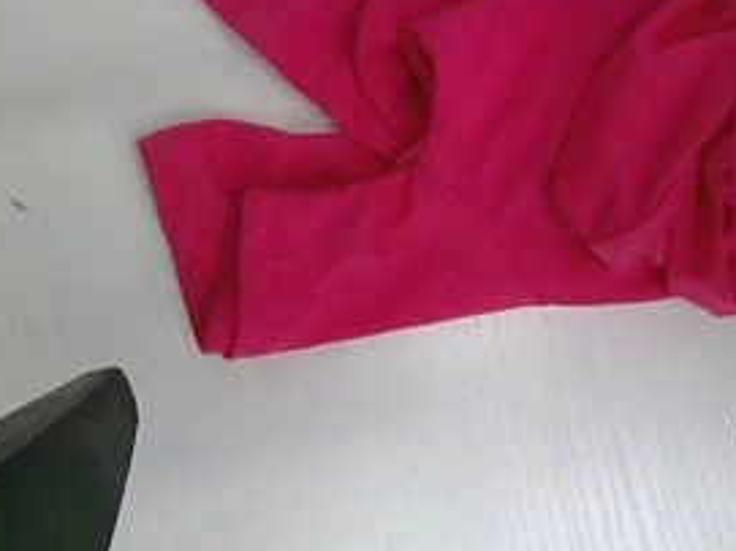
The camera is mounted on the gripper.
(1) What's the distance to pixel column 626, row 9 from the camera position?
A: 82.2 inches
B: 26.4 inches
C: 46.6 inches
D: 14.9 inches
Solution: D
(2) i need the depth for pixel column 677, row 367
A: 16.3 inches
B: 55.8 inches
C: 30.2 inches
Solution: A
(3) At what distance from the camera does pixel column 348, row 454 appear?
A: 33.3 inches
B: 15.9 inches
Solution: B
(4) nearer the camera? pixel column 251, row 112 or pixel column 710, row 52
A: pixel column 710, row 52
B: pixel column 251, row 112
Solution: A
(5) pixel column 28, row 199 further than 6.3 inches from cam
A: No
B: Yes
Solution: B
(6) What's the length of the vector from pixel column 28, row 199 to pixel column 348, row 454?
A: 5.9 inches
B: 9.6 inches
Solution: A
(7) From the viewpoint of this shot, is pixel column 343, row 188 under 20 inches away?
A: Yes
B: No
Solution: A
